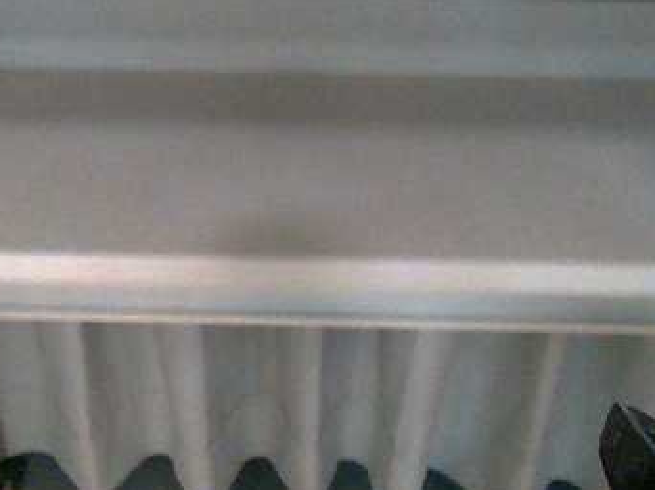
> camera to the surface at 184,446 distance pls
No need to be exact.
80 cm
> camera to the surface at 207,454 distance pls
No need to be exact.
81 cm
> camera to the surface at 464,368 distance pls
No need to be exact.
87 cm
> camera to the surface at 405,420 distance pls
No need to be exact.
83 cm
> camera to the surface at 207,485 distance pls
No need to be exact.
80 cm
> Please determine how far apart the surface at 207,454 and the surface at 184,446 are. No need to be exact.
3 cm
